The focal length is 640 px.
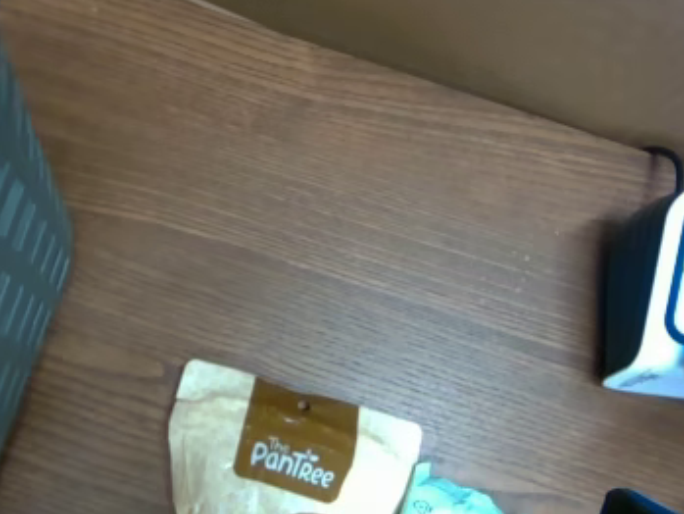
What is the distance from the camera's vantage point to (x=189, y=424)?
1.194ft

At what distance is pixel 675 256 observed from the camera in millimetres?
381

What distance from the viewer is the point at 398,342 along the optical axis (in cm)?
42.4

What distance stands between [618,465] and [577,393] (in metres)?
0.052

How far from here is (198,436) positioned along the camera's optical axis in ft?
1.181

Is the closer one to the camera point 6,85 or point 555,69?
point 6,85

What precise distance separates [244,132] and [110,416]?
0.213m

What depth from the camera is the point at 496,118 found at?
0.481 meters

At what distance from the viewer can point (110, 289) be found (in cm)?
40.6

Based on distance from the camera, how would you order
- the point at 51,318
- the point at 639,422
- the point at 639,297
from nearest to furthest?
the point at 51,318, the point at 639,297, the point at 639,422

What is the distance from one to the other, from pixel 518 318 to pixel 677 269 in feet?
0.328

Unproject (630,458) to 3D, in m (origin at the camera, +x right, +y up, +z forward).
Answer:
(0.187, -0.132, 0.426)

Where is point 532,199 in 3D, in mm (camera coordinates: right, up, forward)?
(133, 40, 466)

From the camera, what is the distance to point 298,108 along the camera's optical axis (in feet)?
1.513

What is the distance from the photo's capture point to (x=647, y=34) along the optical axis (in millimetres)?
391

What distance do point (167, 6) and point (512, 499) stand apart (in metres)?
0.418

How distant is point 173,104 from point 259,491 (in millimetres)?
269

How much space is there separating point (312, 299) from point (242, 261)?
5.3cm

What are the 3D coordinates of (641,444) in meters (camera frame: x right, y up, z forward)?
(0.196, -0.124, 0.429)

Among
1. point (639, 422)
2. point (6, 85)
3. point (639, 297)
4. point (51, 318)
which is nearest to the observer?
point (6, 85)

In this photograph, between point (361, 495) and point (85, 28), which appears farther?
point (85, 28)

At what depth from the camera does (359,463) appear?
0.379 metres

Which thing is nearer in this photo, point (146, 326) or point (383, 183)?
point (146, 326)
